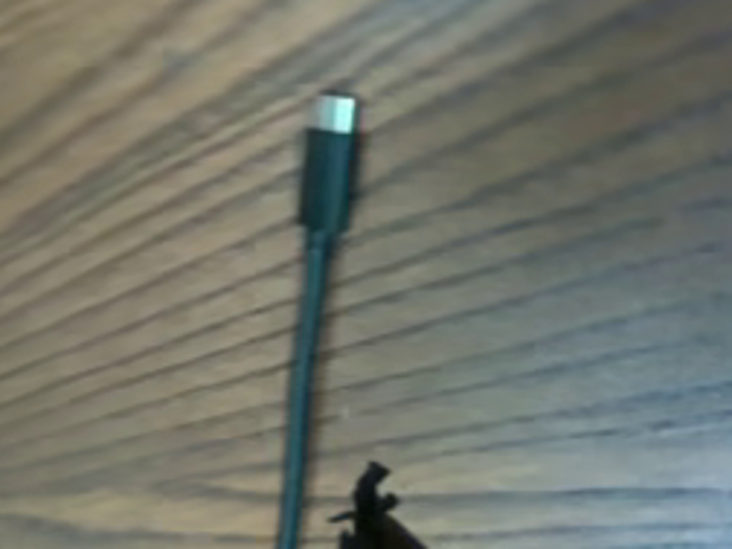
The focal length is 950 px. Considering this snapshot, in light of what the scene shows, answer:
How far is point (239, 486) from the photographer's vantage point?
23.8 centimetres

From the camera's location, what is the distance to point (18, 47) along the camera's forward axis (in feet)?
0.712

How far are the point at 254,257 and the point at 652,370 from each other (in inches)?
3.25

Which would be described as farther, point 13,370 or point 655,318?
point 13,370

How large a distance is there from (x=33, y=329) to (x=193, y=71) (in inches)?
3.55

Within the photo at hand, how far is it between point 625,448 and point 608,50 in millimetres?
77

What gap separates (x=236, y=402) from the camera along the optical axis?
0.229 meters

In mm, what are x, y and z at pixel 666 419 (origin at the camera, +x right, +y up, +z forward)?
(54, -27, 195)

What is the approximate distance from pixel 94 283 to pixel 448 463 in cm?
9.5

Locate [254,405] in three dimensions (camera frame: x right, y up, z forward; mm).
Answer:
(-27, -31, 227)

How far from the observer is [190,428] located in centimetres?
23.7

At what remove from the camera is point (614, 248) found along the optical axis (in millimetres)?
187

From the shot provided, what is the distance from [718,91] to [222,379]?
0.400ft

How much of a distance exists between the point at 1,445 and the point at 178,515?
6.1cm

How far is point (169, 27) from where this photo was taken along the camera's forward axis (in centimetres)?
20.1

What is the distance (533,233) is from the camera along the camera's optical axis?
0.625 ft

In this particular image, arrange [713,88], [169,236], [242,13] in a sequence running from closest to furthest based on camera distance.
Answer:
1. [713,88]
2. [242,13]
3. [169,236]

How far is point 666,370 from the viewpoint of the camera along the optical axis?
191mm

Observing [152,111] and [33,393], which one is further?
[33,393]

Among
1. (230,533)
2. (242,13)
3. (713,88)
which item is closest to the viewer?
(713,88)

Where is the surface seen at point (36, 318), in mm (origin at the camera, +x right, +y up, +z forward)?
(-88, -12, 243)

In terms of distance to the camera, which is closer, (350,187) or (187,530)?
(350,187)

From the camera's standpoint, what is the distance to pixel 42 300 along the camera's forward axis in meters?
0.241
